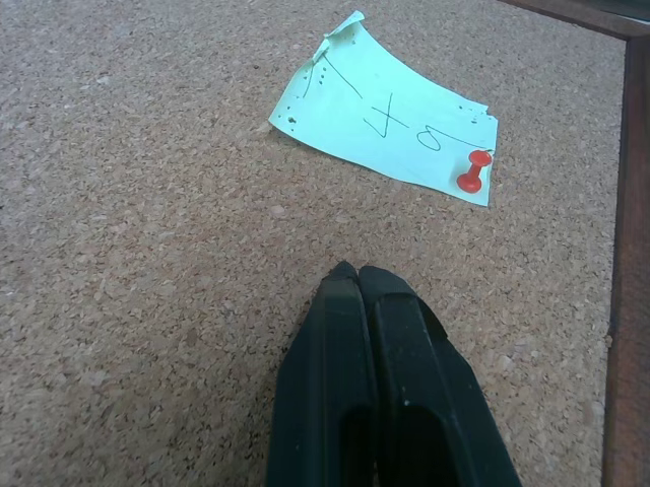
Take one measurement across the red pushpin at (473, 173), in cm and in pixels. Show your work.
Actual size ≈ 1.4 cm
Opposite edges: (465, 191), (485, 151)
Size in the image = √((485 - 465)² + (191 - 151)²) = 45 px
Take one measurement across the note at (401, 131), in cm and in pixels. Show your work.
Actual size ≈ 7.6 cm
Opposite edges: (308, 62), (488, 196)
Size in the image = √((488 - 308)² + (196 - 62)²) = 224 px
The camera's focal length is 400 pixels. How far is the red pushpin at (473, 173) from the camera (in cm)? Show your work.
Depth = focal length · actual size / size in the image = 400 · 1.4 / 45 = 12.4 cm
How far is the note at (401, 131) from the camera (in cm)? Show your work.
Depth = focal length · actual size / size in the image = 400 · 7.6 / 224 = 13.6 cm
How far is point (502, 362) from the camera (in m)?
0.10
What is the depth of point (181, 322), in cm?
9.6
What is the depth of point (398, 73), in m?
0.16
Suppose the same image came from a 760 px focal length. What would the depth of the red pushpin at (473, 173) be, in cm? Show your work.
Depth = focal length · actual size / size in the image = 760 · 1.4 / 45 = 23.6 cm
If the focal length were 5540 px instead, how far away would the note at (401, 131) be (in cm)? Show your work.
Depth = focal length · actual size / size in the image = 5540 · 7.6 / 224 = 188.0 cm
